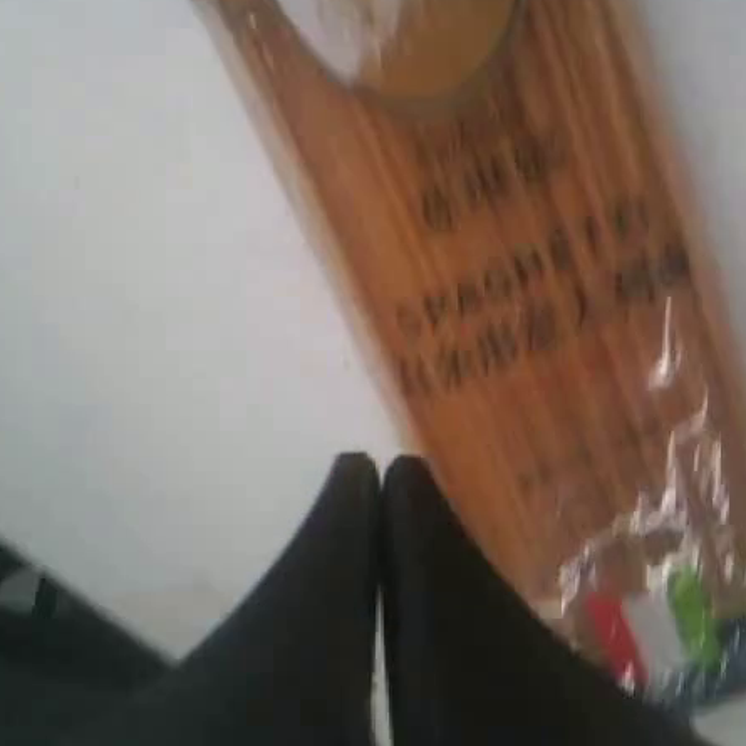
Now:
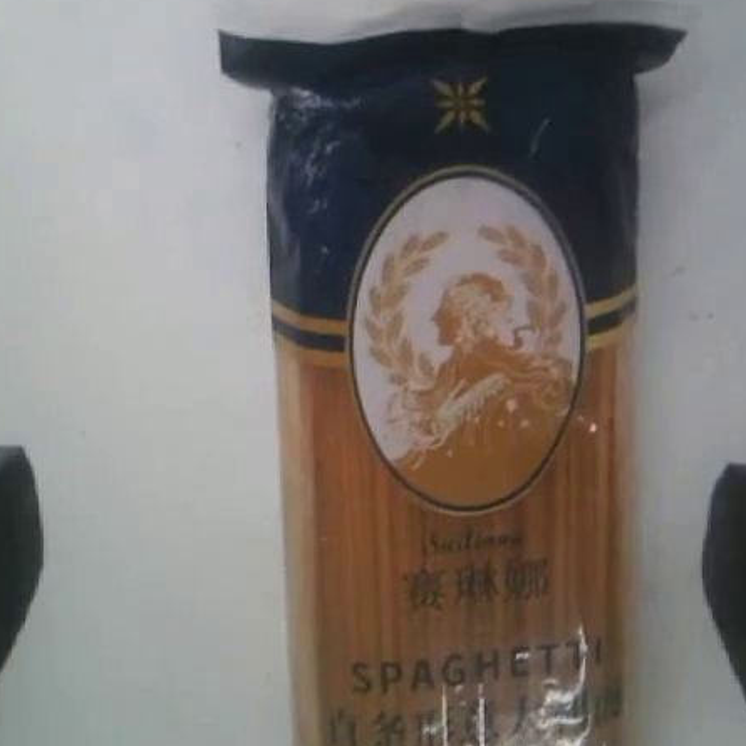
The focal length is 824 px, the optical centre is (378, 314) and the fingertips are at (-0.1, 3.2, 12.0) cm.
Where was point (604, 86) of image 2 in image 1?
out of view
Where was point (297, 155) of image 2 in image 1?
out of view
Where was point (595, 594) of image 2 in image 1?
[621, 146]
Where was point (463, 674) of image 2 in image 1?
[507, 281]
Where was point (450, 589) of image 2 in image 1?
[463, 195]
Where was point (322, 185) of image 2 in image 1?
out of view
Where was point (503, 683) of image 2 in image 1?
[552, 274]
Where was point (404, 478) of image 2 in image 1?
[372, 88]
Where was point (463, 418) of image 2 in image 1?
out of view
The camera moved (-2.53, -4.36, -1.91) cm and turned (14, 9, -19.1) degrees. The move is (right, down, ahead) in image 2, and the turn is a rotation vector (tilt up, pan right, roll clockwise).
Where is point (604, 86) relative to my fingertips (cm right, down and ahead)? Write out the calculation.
Match in image 1: out of view, so can't triangulate
Estimated depth ≈ 17.9 cm
Right of the camera = (x − centre x) × depth ÷ focal length = (604 − 378) × 17.9 ÷ 824 = 4.9 cm
Down from the camera = (y − centre y) × depth ÷ focal length = (86 − 314) × 17.9 ÷ 824 = -5.0 cm
From the fingertips = (right, down, depth) − fingertips = (4.9, -5.0, 17.9) − (-0.1, 3.2, 12.0) = (5.0, -8.2, 5.9) cm
Between the fingers? no
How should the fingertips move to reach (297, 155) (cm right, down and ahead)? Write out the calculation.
Match in image 1: out of view, so can't triangulate
Estimated depth ≈ 18.5 cm
Right of the camera = (x − centre x) × depth ÷ focal length = (297 − 378) × 18.5 ÷ 824 = -1.8 cm
Down from the camera = (y − centre y) × depth ÷ focal length = (155 − 314) × 18.5 ÷ 824 = -3.6 cm
From the fingertips = (right, down, depth) − fingertips = (-1.8, -3.6, 18.5) − (-0.1, 3.2, 12.0) = (-1.7, -6.8, 6.5) cm
Between the fingers? no
